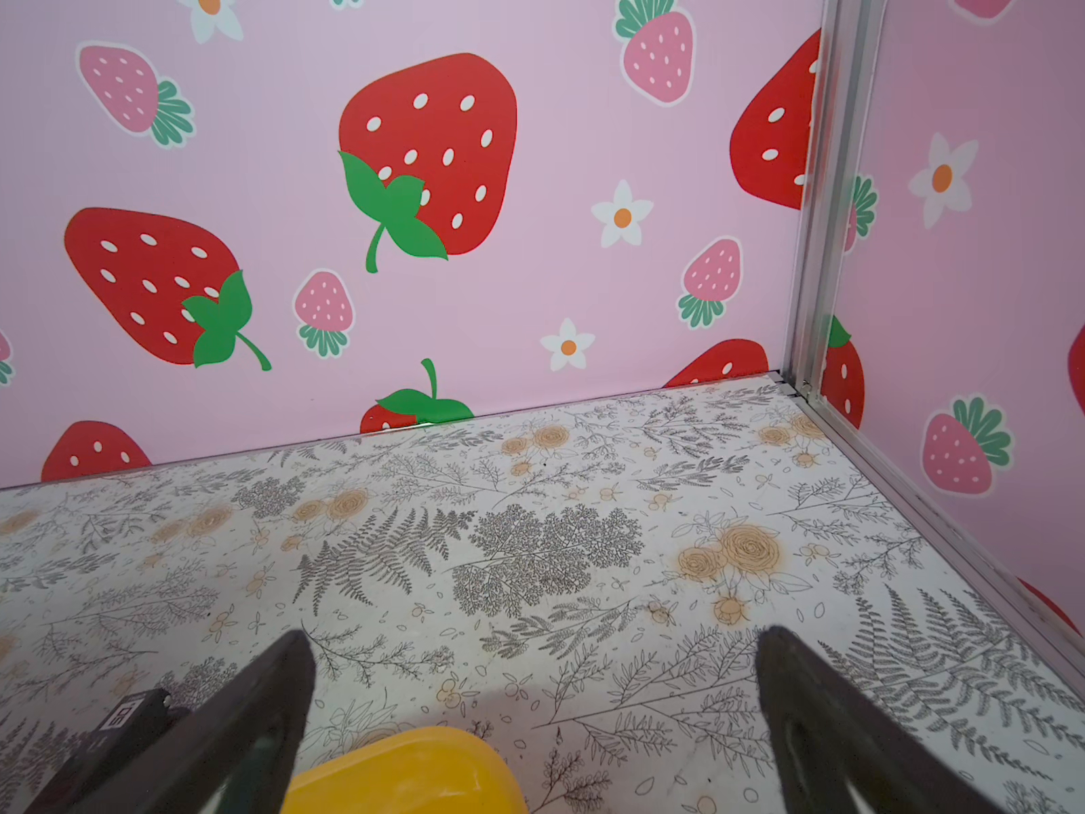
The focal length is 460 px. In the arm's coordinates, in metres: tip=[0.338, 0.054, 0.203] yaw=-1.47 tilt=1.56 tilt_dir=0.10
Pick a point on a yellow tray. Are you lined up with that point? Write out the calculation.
Yellow tray: at (432, 770)
Spot straight below the gripper: below the picture
Offset right in the picture ≈ -0.069 m
Offset up in the picture ≈ 0.052 m
Picture right, in the arm's axes = (cos(yaw), sin(yaw)) = (cos(-1.47), sin(-1.47)) = (0.101, -0.995)
Picture up, in the arm's axes = (-sin(yaw), cos(yaw)) = (0.995, 0.101)
Move = offset right × picture right + offset up × picture up = -0.069 × (0.101, -0.995) + 0.052 × (0.995, 0.101) = (0.045, 0.074) m
Target = tip + move = (0.338, 0.054) + (0.045, 0.074) = (0.383, 0.128) m
Distance to move = √(0.045² + 0.074²) = 0.087 m
Lined up (within 0.02 m)? 0.087 ≥ 0.02, so no
